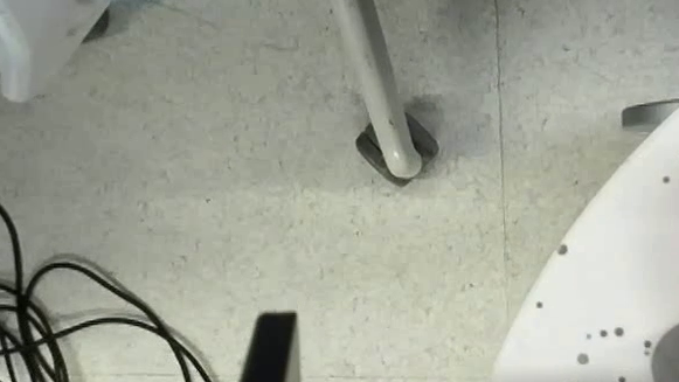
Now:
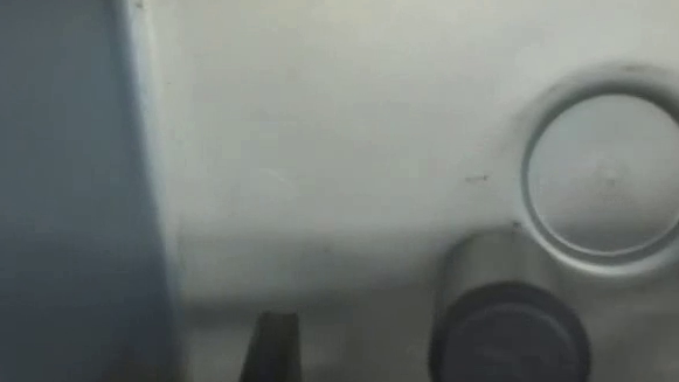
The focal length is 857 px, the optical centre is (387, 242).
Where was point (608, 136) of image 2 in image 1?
out of view
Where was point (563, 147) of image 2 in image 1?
out of view
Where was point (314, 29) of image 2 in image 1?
out of view
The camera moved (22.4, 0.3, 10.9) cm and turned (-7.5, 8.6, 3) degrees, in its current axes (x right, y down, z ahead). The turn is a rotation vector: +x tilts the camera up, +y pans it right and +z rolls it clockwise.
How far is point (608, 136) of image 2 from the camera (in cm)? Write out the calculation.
In image 1: out of view, so can't triangulate
Estimated depth ≈ 18.4 cm
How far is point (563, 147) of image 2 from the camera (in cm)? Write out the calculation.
In image 1: out of view, so can't triangulate
Estimated depth ≈ 18.5 cm
